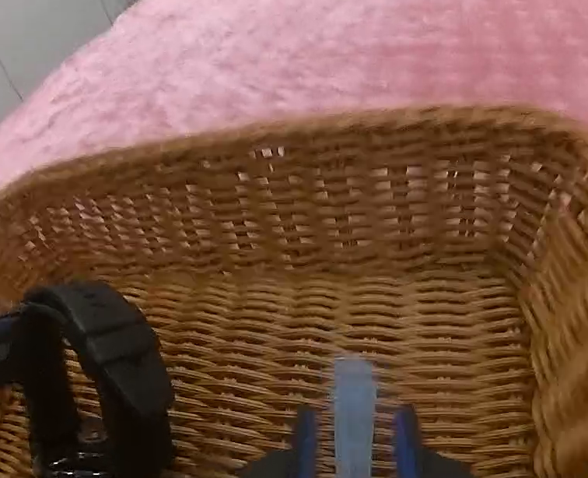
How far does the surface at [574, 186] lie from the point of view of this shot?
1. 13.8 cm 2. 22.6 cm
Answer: 1. 13.8 cm
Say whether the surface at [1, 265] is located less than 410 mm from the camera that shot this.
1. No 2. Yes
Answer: 2. Yes
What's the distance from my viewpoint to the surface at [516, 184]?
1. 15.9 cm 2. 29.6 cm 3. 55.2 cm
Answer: 1. 15.9 cm
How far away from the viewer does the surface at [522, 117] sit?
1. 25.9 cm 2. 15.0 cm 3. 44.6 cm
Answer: 2. 15.0 cm
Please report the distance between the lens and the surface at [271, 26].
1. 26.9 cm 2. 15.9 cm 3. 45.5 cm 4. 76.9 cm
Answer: 3. 45.5 cm
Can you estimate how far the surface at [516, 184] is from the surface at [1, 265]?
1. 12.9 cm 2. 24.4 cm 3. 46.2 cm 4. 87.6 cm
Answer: 2. 24.4 cm
